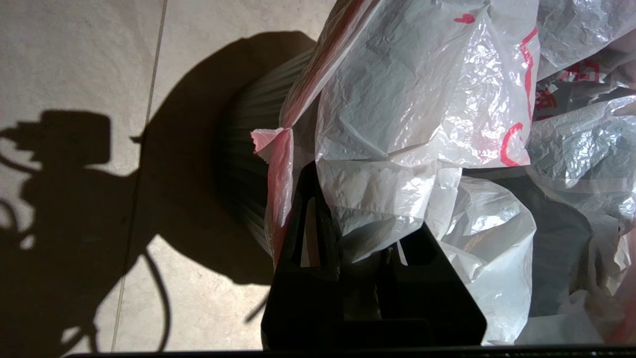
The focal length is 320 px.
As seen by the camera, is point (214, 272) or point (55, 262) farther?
point (214, 272)

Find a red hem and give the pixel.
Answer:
(281, 174)

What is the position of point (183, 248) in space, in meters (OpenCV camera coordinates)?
(-0.148, 0.070, 0.352)

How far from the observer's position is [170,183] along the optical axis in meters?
0.343

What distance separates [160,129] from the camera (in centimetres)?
33.7

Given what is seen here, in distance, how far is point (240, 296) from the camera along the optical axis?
38.4 centimetres

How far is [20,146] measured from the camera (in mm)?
288

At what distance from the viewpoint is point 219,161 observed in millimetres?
345

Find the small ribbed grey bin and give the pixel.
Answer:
(248,149)

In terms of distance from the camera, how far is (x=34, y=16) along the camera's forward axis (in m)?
0.289

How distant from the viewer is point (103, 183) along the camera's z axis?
0.315 metres

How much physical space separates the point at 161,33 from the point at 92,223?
0.671 feet

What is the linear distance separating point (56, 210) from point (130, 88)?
13.5 centimetres

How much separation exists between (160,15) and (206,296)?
1.009 feet

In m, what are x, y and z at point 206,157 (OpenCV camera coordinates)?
(-0.125, -0.030, 0.359)

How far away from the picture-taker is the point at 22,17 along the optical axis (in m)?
0.286

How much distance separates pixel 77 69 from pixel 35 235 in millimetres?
160
